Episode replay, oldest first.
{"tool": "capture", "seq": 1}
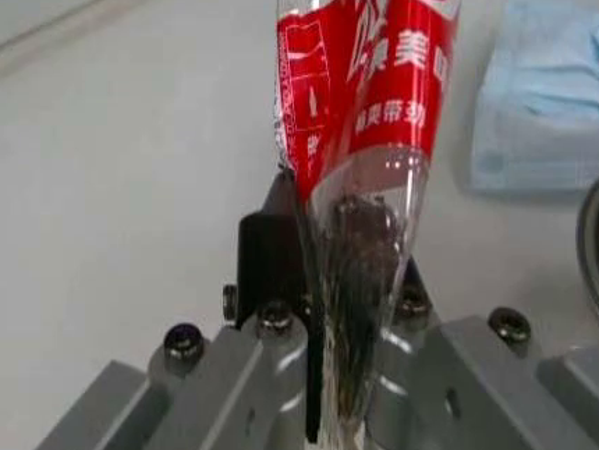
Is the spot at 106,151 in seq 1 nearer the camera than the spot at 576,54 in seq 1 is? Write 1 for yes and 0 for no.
0
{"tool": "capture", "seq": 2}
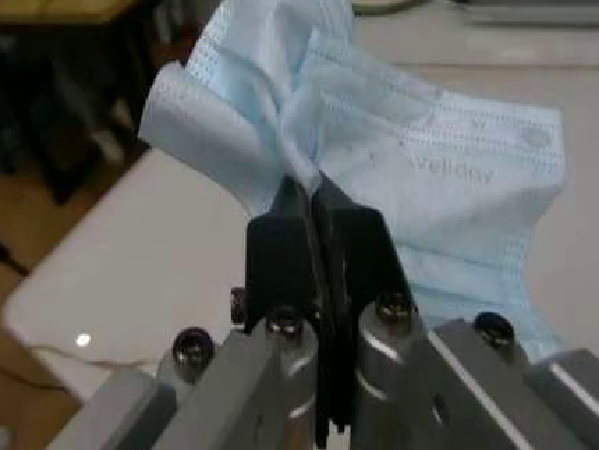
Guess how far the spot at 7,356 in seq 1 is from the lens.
Approx. 196mm.
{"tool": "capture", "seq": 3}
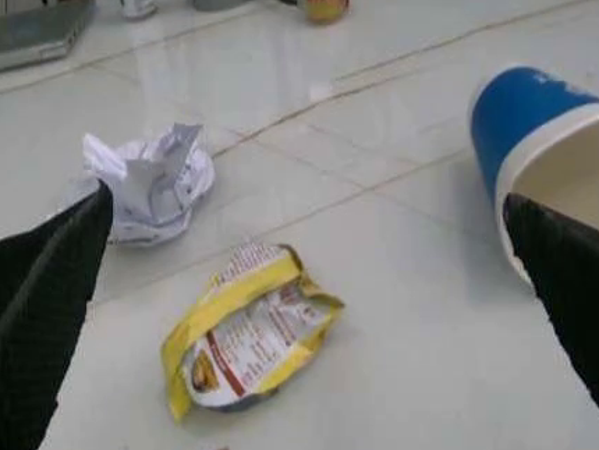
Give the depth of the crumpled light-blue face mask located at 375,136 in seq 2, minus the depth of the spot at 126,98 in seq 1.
-110mm.
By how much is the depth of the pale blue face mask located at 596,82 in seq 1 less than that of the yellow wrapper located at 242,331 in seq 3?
58mm.
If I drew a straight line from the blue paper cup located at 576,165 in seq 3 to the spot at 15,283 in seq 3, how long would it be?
Approx. 274mm.
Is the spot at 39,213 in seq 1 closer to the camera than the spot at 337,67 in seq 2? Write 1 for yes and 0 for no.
0
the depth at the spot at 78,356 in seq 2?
Approx. 384mm.
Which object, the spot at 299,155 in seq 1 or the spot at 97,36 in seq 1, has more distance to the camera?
The spot at 97,36 in seq 1.
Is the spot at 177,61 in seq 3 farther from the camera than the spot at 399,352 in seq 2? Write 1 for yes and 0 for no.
1
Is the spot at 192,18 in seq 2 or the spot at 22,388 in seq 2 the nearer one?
The spot at 22,388 in seq 2.
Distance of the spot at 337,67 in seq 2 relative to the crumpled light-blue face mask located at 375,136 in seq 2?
Approx. 22mm.
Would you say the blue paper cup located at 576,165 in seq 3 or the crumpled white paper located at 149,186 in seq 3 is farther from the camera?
The crumpled white paper.
